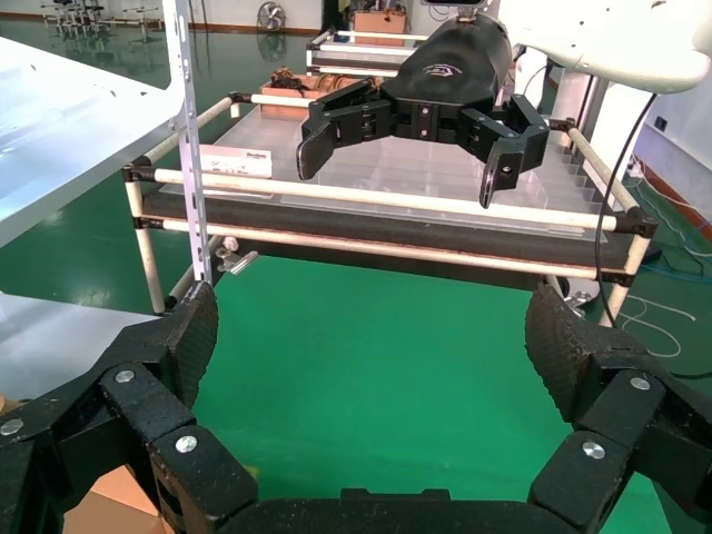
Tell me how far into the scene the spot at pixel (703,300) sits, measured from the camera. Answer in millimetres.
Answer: 2167 mm.
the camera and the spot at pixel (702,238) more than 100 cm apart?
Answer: Yes.
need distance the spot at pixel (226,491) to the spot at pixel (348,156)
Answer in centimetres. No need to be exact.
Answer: 130 cm.
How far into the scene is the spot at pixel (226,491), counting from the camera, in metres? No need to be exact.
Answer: 0.07 m.
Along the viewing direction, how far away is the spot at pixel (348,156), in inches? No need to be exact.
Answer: 52 in.
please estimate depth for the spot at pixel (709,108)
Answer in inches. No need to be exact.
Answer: 105 in.
